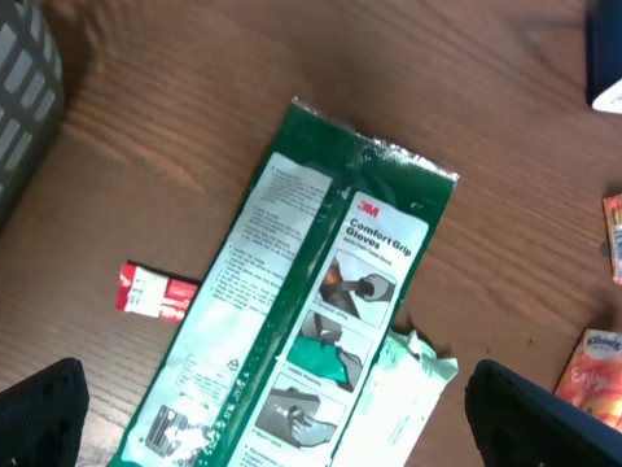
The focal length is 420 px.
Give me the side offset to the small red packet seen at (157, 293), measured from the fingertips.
8.6 cm left

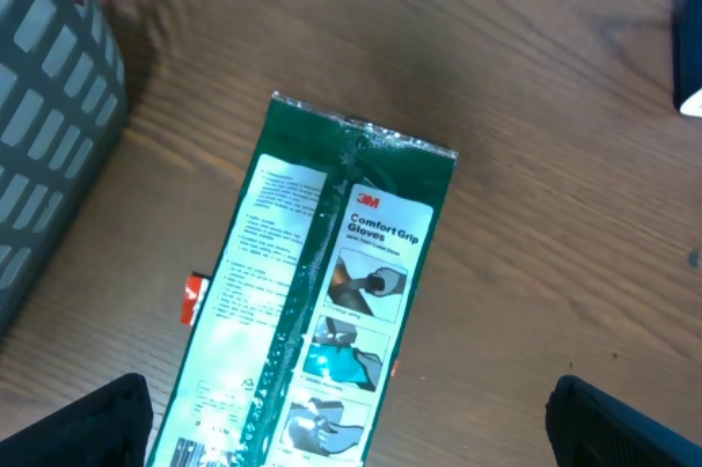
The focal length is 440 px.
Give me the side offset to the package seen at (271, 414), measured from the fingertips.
4.8 cm left

